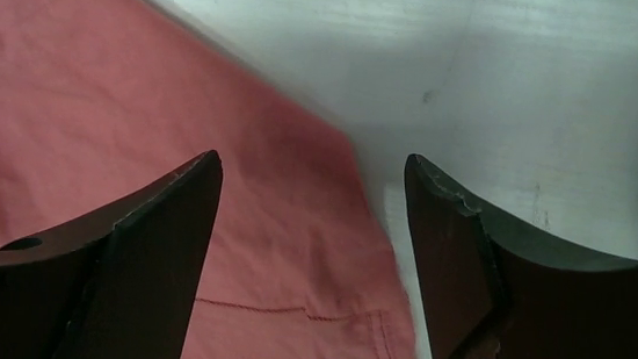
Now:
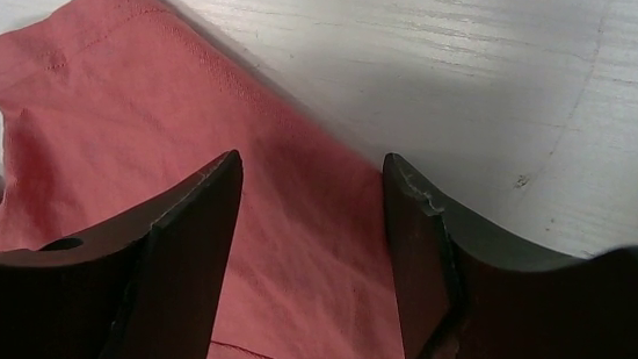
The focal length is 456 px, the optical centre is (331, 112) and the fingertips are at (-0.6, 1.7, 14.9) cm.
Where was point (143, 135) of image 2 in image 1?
[92, 104]
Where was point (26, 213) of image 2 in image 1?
out of view
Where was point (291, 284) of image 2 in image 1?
[248, 233]
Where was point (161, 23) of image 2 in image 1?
out of view
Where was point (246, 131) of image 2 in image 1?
[200, 97]
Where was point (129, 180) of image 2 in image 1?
[77, 152]
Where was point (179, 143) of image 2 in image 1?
[130, 112]
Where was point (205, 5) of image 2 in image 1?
out of view
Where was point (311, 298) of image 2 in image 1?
[267, 243]
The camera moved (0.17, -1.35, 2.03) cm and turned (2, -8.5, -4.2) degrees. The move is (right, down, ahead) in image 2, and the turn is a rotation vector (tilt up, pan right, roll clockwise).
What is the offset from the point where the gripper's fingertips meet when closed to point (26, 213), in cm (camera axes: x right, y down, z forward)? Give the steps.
Same point in image 1: out of view, so can't triangulate
Depth ~ 20.0 cm
Right of the camera ~ -13.6 cm
Down from the camera ~ 4.5 cm
Offset = (right, down, depth) - fingertips = (-13.6, 4.5, 20.0) - (-0.6, 1.7, 14.9) = (-13.0, 2.8, 5.1) cm
Would closing now pinch that exact spot? no
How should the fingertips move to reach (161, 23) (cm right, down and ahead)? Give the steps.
Same point in image 1: out of view, so can't triangulate
Depth ~ 16.3 cm
Right of the camera = (x - centre x) * depth / focal length = (161 - 331) * 16.3 / 456 = -6.1 cm
Down from the camera = (y - centre y) * depth / focal length = (23 - 112) * 16.3 / 456 = -3.2 cm
Offset = (right, down, depth) - fingertips = (-6.1, -3.2, 16.3) - (-0.6, 1.7, 14.9) = (-5.5, -4.9, 1.4) cm
Would closing now pinch that exact spot? no
